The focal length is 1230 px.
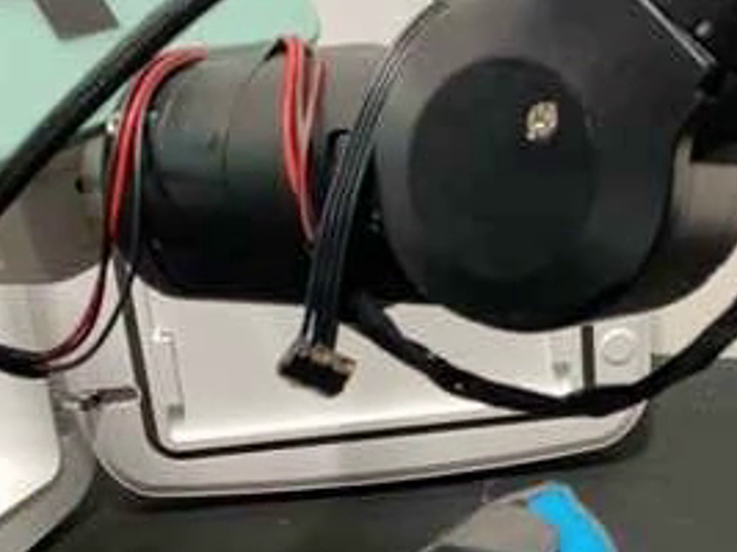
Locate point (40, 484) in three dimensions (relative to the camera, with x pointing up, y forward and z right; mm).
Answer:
(-98, 573, -154)

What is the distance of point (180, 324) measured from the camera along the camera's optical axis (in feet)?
1.874

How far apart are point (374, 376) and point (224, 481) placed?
0.087m

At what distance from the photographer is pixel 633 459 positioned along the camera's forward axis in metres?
0.578

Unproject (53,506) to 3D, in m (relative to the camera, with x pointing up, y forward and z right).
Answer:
(-0.109, 0.579, -0.149)

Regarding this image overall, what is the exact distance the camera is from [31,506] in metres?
0.564

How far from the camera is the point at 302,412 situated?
1.894ft

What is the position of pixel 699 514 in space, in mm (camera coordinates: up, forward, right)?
(-103, 522, 142)

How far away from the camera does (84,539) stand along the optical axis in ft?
1.849

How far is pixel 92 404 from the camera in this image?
58.3 cm

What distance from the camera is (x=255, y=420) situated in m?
0.580

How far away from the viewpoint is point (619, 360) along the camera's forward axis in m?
0.556

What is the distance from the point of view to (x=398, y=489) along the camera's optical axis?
574 mm
